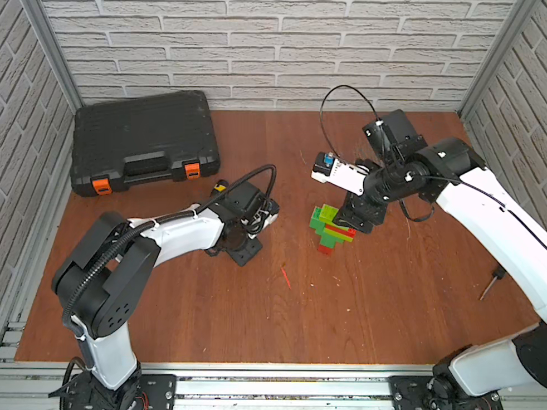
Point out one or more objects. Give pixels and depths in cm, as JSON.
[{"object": "black plastic tool case", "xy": [122, 145], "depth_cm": 104.6}]
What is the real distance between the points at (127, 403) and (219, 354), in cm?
19.2
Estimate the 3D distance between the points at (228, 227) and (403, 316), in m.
0.455
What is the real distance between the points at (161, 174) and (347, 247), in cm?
49.2
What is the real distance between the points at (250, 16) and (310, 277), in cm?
65.8
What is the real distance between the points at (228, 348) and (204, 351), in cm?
4.7
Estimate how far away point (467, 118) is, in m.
1.257
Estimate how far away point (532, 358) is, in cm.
46.2
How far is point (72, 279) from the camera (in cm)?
49.2
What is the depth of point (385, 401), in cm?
77.4
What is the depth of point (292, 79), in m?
1.190
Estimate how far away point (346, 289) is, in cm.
89.1
